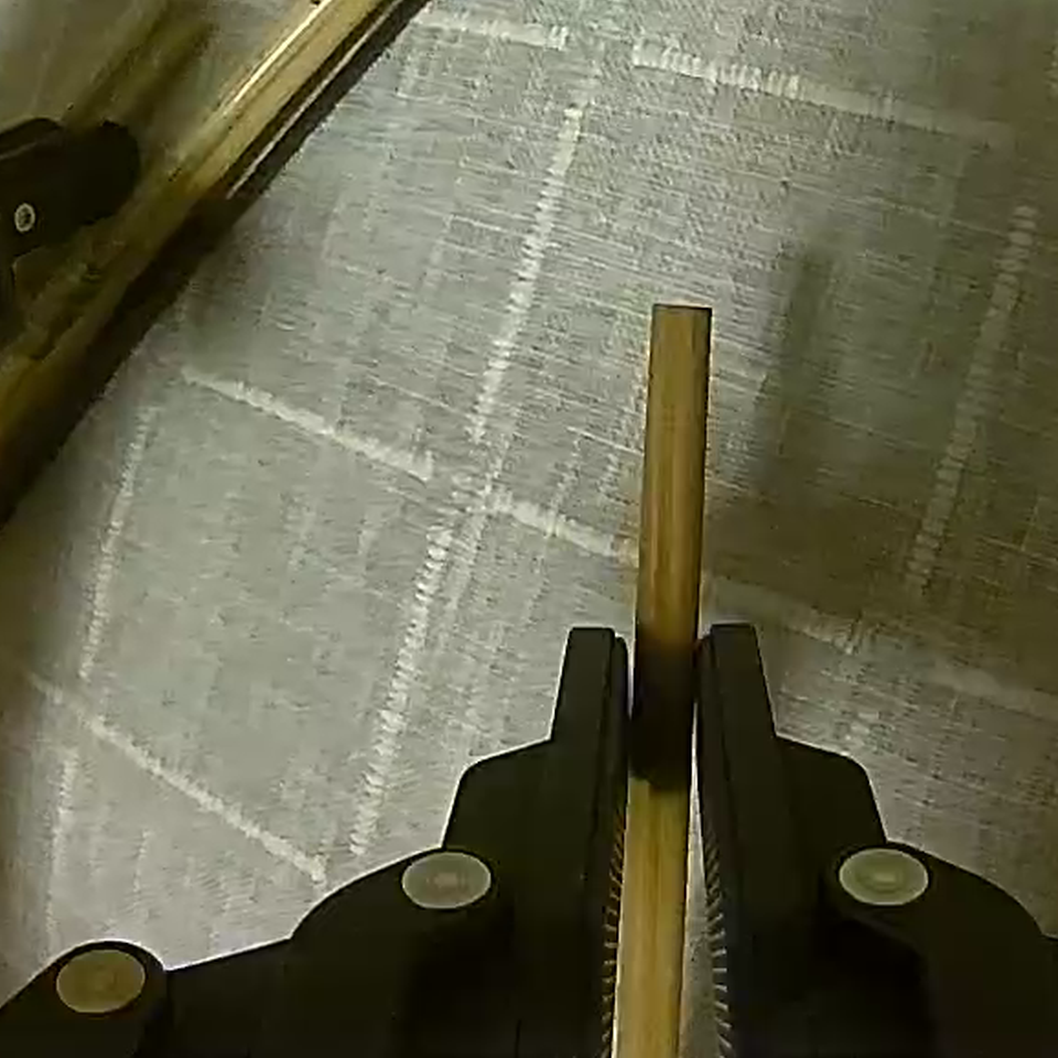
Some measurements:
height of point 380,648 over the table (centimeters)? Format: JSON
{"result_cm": 0.0}
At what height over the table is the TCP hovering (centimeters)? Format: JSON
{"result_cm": 2.7}
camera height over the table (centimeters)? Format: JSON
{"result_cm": 15.2}
